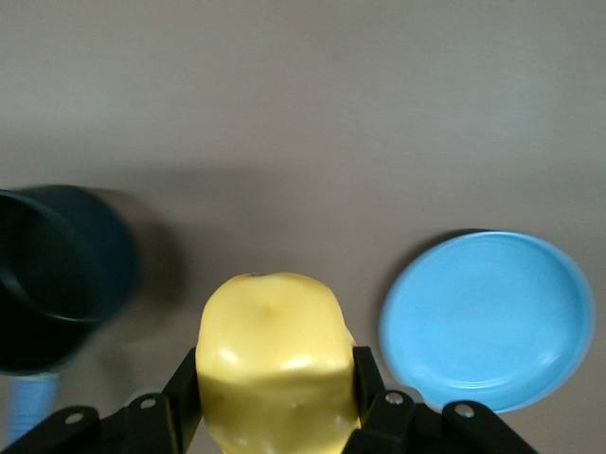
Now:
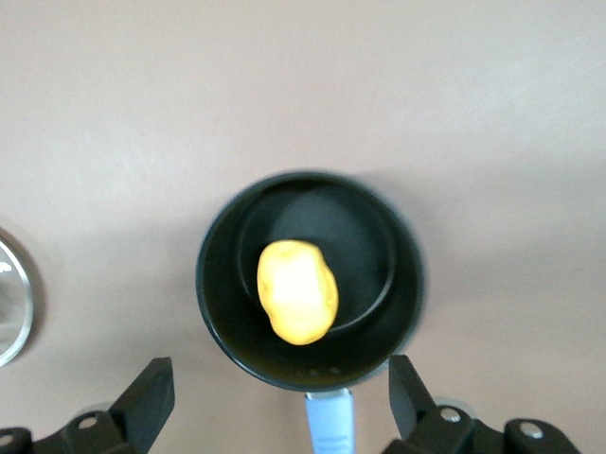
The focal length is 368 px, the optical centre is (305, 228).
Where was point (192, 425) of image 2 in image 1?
out of view
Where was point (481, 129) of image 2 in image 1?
[203, 166]
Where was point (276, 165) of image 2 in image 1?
[24, 169]
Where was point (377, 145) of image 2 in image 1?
[113, 166]
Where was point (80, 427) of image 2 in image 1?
on the gripper
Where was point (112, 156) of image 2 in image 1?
out of view
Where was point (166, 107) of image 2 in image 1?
out of view
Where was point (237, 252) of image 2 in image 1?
out of view
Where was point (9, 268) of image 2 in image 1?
out of view
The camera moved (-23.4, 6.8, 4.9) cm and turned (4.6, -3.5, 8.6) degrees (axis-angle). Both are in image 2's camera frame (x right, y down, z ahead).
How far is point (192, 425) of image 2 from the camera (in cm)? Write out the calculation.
In image 1: out of view, so can't triangulate
Depth by eye ≈ 38.2 cm
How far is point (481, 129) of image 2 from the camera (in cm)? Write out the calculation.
In image 1: (203, 166)
Lens distortion: small
With the camera's turn undone = (203, 166) rotated by (-4.6, 3.5, -8.6) degrees = (222, 210)
Disparity in x = 222 - 481 = -259 px
Pixels from centre = 222 - 305 = -83 px
Depth = (focal length × move right - pixels from centre × move ahead) / disparity = (368 × (-23.4) - (-83) × 4.9) / (-259) = (-8611.2 - (-406.7)) / (-259) = -8204.5 / (-259) = 31.7 cm
